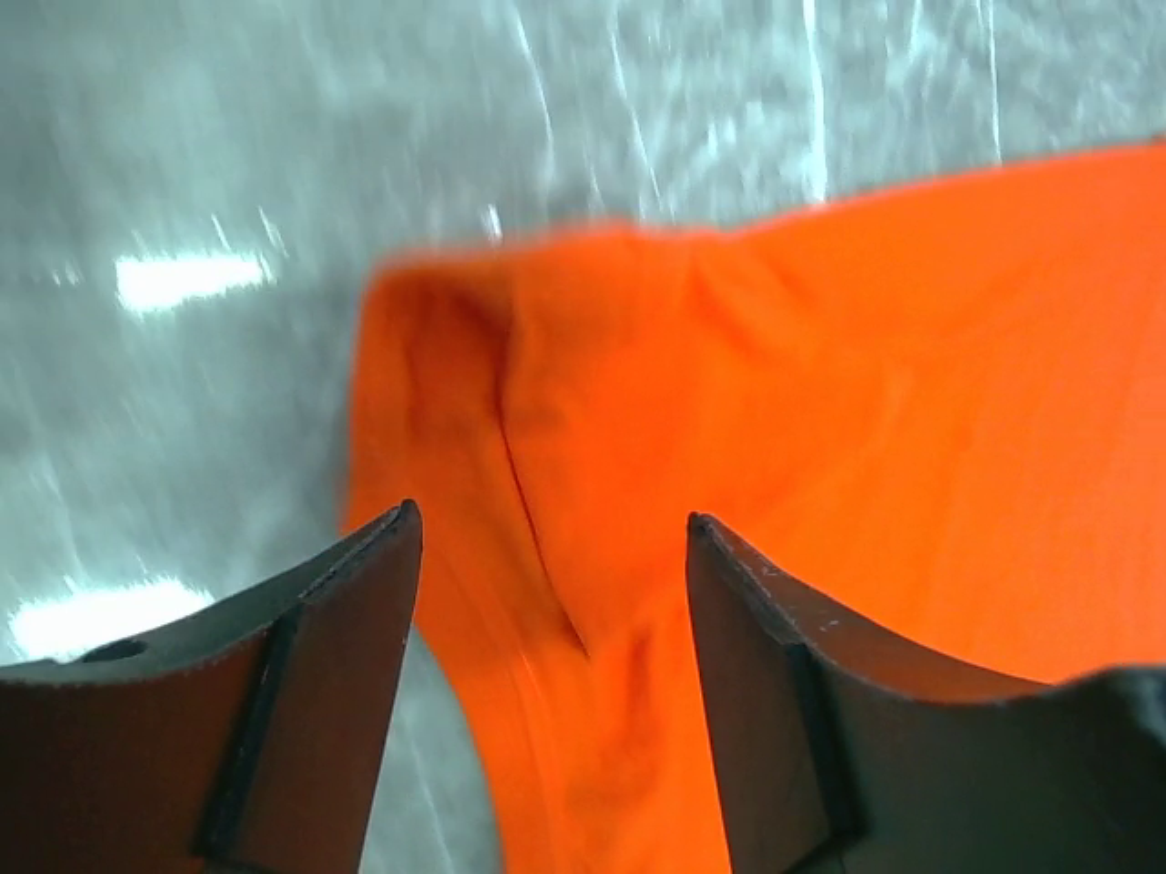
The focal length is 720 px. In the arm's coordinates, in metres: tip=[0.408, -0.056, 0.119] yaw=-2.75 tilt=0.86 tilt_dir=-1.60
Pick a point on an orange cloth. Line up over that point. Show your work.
Orange cloth: pixel (904, 386)
Where the gripper would land: (434, 459)
Gap right in the image: about 0.218 m
Gap up in the image: about 0.022 m
Image right, in the arm's axes = (cos(yaw), sin(yaw)) = (cos(-2.75), sin(-2.75)) = (-0.924, -0.382)
Image up, in the arm's axes = (-sin(yaw), cos(yaw)) = (0.382, -0.924)
Move = gap right * image right + gap up * image up = 0.218 * (-0.924, -0.382) + 0.022 * (0.382, -0.924) = (-0.193, -0.104) m
Target = tip + move = (0.408, -0.056) + (-0.193, -0.104) = (0.215, -0.160) m
Distance to move = sqrt((-0.193)^2 + (-0.104)^2) = 0.219 m
Already lined up (within 0.02 m)? 0.219 >= 0.02, so no
